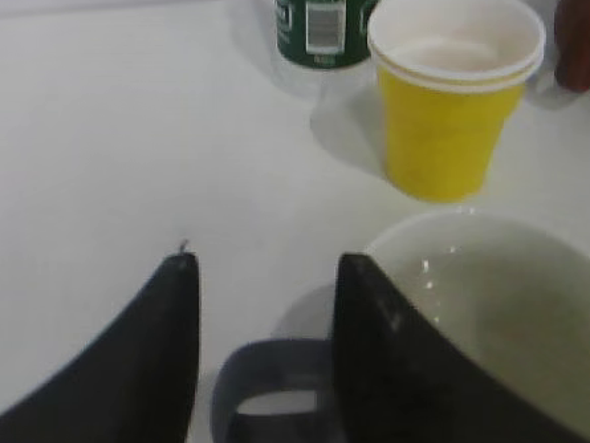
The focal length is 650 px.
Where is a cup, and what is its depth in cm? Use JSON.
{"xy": [456, 49], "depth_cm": 30.7}
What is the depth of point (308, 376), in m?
0.183
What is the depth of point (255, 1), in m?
0.466
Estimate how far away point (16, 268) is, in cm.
29.4
